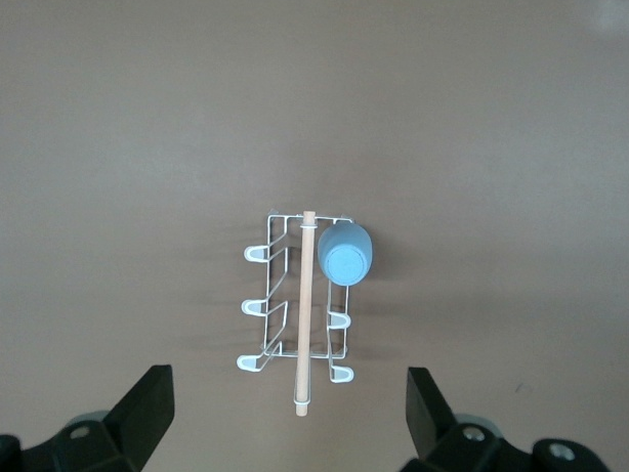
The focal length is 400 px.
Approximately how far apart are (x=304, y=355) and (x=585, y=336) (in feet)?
1.626

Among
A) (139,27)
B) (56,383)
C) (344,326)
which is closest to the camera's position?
(344,326)

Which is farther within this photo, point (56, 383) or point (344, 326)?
point (56, 383)

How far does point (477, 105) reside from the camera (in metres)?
0.622

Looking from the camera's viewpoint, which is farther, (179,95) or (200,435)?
(200,435)

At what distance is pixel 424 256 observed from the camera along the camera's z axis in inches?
25.32

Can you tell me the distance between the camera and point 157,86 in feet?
2.046

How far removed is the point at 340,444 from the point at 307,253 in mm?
399

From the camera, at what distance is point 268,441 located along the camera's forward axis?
2.206 ft

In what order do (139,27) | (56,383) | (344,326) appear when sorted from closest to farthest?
(344,326) < (139,27) < (56,383)

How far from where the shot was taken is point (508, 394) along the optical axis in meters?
0.662

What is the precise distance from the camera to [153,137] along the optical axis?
630 millimetres

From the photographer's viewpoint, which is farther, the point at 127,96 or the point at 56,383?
the point at 56,383

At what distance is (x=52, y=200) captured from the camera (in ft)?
2.098

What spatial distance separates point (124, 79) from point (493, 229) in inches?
24.94

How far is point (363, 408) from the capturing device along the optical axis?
0.666 m

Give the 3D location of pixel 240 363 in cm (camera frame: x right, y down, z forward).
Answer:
(-9.4, 16.2, 49.8)

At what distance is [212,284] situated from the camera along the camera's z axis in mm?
650

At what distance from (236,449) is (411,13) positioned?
30.23 inches

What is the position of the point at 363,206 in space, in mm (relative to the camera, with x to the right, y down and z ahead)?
(78, -47, 637)

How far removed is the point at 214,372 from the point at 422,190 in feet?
1.493

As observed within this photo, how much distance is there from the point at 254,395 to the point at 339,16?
0.626 m

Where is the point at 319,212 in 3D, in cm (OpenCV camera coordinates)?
(0.7, -3.8, 63.9)
